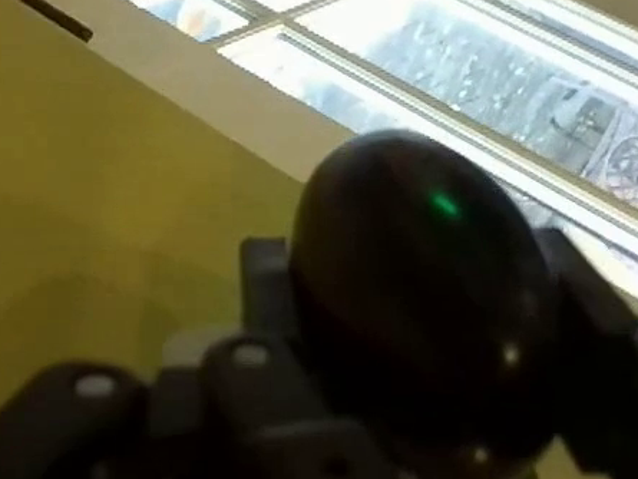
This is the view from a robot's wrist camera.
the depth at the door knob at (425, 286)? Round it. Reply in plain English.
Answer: Somewhere near 14 cm.
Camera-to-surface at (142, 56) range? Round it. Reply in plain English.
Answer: It's roughly 105 cm from the lens.
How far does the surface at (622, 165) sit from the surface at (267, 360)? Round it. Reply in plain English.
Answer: ~116 cm
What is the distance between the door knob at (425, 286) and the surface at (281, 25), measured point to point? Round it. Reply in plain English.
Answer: Approximately 110 cm.
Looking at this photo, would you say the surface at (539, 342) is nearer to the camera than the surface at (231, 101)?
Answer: Yep.
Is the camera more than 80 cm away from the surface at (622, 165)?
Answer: Yep.
